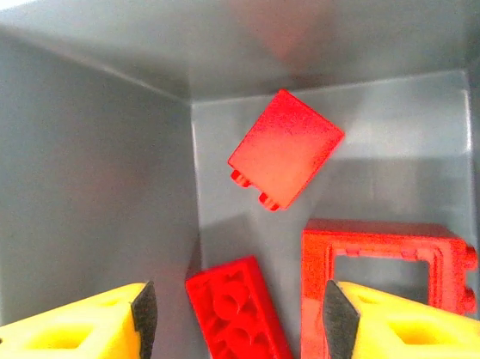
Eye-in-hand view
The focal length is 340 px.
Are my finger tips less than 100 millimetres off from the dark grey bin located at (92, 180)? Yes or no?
Yes
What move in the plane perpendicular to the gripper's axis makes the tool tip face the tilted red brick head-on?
19 millimetres to the right; 21 millimetres up
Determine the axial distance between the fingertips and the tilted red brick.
57 millimetres
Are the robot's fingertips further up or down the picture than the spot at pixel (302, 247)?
Down
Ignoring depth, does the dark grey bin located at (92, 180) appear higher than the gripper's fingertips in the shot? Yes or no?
Yes
